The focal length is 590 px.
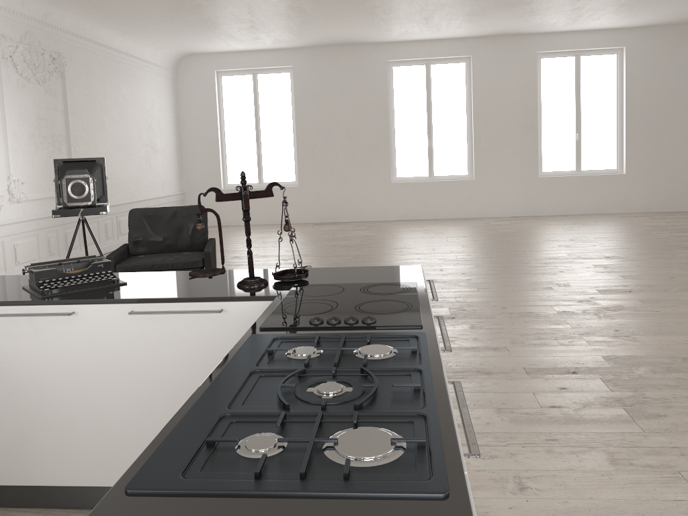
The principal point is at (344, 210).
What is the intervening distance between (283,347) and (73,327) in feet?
3.88

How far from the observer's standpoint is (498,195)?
12.8 meters

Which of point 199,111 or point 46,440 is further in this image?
point 199,111

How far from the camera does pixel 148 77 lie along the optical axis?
1171 centimetres

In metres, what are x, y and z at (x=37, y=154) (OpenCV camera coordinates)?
(-4.15, -0.76, 8.04)

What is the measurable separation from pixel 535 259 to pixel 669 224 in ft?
14.2

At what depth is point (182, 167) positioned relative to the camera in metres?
13.4

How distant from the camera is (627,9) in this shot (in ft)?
34.5

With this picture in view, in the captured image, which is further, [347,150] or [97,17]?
[347,150]

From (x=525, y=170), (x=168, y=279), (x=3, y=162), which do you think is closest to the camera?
(x=168, y=279)

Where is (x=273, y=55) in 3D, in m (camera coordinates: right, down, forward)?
(-1.55, -3.38, 12.95)

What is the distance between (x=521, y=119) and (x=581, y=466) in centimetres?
1076

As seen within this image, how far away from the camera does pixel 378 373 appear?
1.43 m

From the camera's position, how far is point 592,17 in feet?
36.4

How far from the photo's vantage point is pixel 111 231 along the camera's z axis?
997 centimetres

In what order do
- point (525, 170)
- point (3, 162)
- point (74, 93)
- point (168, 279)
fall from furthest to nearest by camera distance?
1. point (525, 170)
2. point (74, 93)
3. point (3, 162)
4. point (168, 279)

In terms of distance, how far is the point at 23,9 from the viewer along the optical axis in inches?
307

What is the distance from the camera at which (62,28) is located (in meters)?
8.72

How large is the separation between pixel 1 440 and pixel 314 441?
2027 millimetres

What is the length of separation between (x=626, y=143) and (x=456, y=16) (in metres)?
4.81

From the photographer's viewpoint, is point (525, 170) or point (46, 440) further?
point (525, 170)

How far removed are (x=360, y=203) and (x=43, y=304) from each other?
1079cm

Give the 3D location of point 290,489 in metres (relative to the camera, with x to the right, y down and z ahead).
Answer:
(-0.08, 0.44, 0.93)
